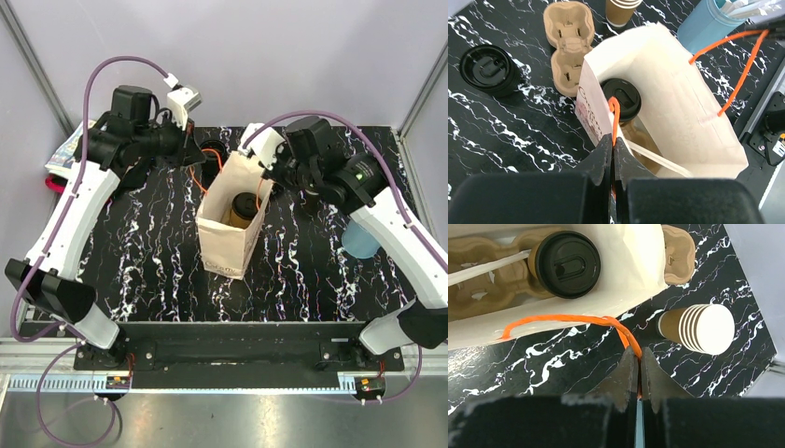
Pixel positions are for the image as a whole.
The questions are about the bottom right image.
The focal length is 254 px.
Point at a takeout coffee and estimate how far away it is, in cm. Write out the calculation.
Location: (565, 264)
Edge pixels: (544, 238), (590, 290)
Apparent span = sqrt((590 - 544)^2 + (290 - 238)^2) = 69 px
True span ≈ 8.6 cm
Distance = focal length * true span / apparent span = 254 * 8.6 / 69 = 31.7 cm
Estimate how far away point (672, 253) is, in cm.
52.3
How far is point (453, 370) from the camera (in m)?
0.374
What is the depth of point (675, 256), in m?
0.517
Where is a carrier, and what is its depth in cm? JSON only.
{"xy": [471, 293], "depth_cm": 34.9}
